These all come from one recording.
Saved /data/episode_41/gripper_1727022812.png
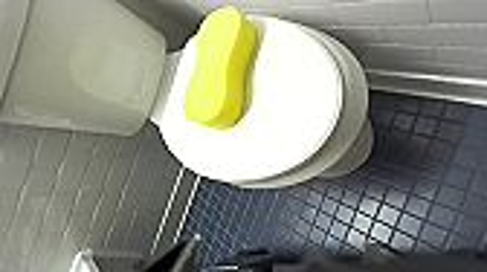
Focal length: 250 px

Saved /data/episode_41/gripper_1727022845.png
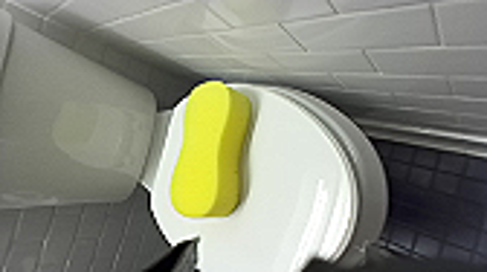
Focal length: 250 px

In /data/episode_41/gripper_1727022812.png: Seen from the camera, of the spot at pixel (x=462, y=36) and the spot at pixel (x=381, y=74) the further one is the spot at pixel (x=381, y=74).
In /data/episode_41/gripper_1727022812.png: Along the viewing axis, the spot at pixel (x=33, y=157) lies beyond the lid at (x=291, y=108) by 331 millimeters.
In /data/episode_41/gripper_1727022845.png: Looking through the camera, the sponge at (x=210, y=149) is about 424 millimeters away.
